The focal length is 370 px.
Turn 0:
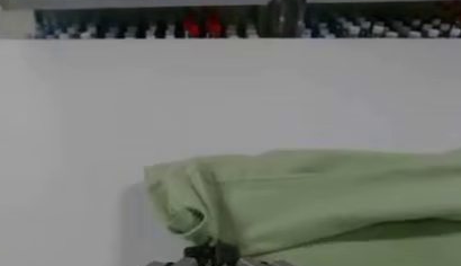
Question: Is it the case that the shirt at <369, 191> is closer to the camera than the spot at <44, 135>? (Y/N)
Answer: Y

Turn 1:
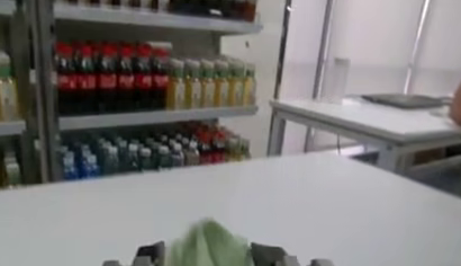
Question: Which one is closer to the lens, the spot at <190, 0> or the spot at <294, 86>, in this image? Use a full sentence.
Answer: Looking at the spot at <190, 0> and the spot at <294, 86>, what sits nearer the lens is the spot at <190, 0>.

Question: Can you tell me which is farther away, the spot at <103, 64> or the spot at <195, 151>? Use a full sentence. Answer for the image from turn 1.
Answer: Of the spot at <103, 64> and the spot at <195, 151>, the more distant from the viewpoint is the spot at <195, 151>.

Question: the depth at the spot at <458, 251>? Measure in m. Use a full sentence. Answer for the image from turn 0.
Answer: The camera sees the spot at <458, 251> at a depth of 0.253 m.

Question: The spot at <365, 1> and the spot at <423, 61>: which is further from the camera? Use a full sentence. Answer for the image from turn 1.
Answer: Of the pair the spot at <365, 1> and the spot at <423, 61>, the one farther out is the spot at <423, 61>.

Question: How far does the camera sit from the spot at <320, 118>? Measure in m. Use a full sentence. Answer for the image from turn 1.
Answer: In camera coordinates, the spot at <320, 118> has a depth of 1.375 m.

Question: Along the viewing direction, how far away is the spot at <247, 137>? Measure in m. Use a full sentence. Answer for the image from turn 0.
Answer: The camera's distance to the spot at <247, 137> comes out to 0.352 m.

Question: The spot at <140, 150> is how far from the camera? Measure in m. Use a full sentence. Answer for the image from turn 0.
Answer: The z-distance from the camera to the spot at <140, 150> is 0.333 m.

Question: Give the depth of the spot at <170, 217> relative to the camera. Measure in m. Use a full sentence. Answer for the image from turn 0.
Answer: Along the camera's viewing axis, the spot at <170, 217> is 0.260 m out.

